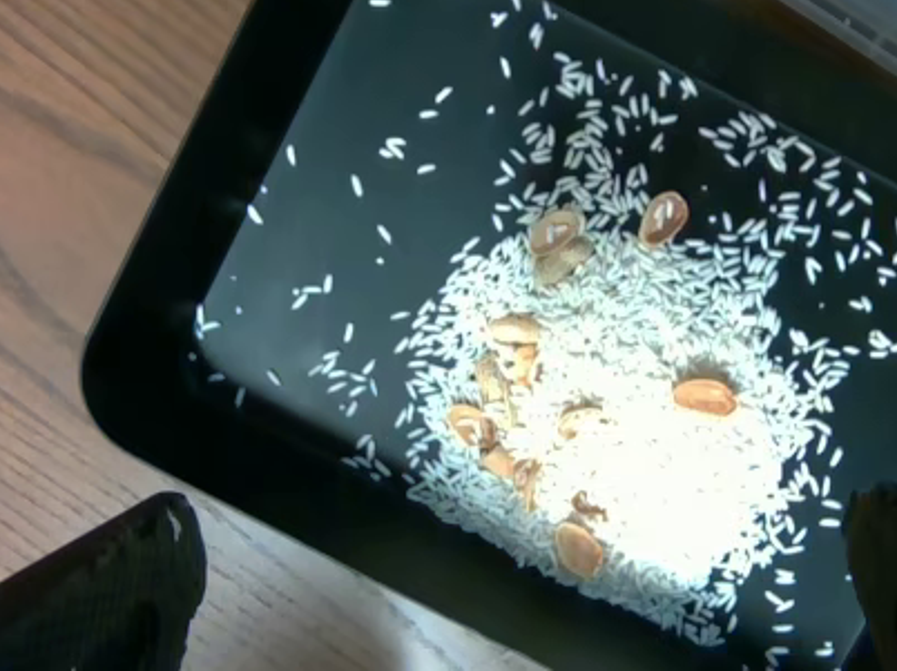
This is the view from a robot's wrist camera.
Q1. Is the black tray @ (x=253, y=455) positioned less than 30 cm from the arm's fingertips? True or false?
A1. true

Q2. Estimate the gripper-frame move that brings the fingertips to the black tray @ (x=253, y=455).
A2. left by 8.4 cm, down by 8.2 cm, forward by 11.0 cm

